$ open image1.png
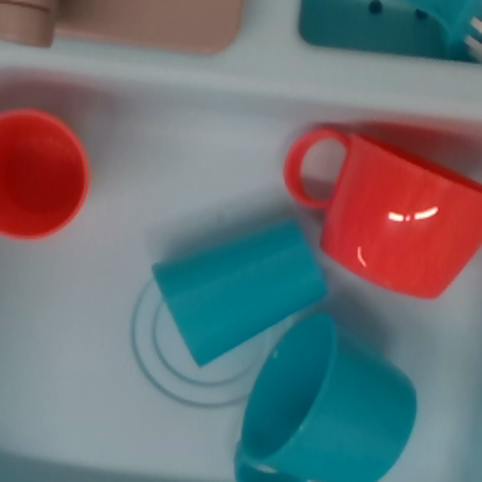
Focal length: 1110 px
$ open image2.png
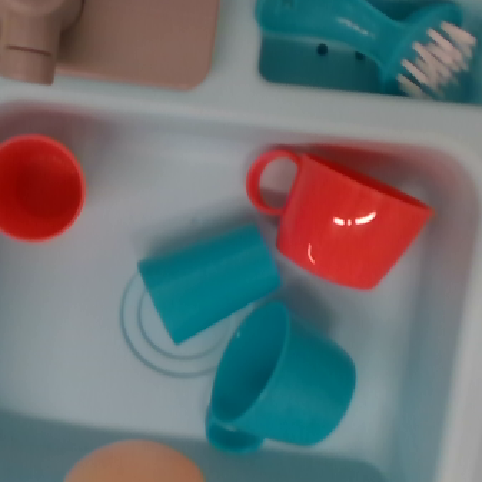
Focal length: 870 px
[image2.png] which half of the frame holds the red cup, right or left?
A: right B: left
A
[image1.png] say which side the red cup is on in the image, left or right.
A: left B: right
B
